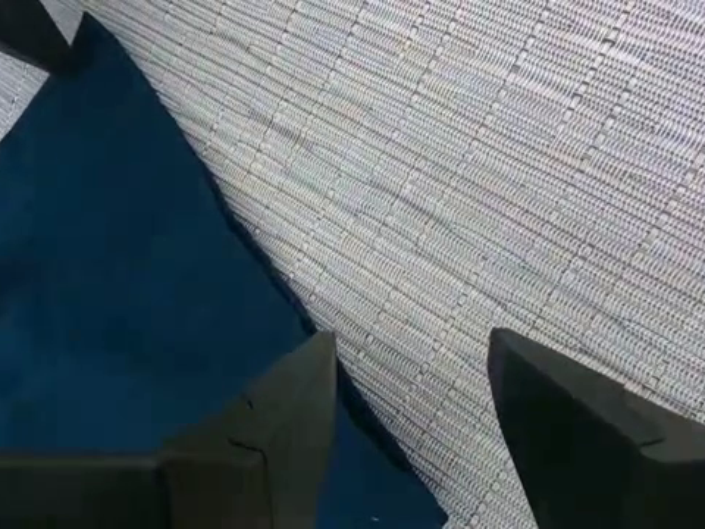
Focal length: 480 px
The scene depth at the spot at pixel (417, 338) is 15.0 cm.
Between the spot at pixel (297, 28) and the spot at pixel (599, 194), the one that lies farther from the camera is the spot at pixel (297, 28).
The spot at pixel (466, 453) lies at roughly 14.4 cm from the camera.
The z-distance from the camera to the spot at pixel (222, 284) is 17.8 cm.
Looking through the camera, the spot at pixel (193, 110) is about 18.4 cm away.
In this image, the depth of the spot at pixel (235, 356) is roughly 17.6 cm.
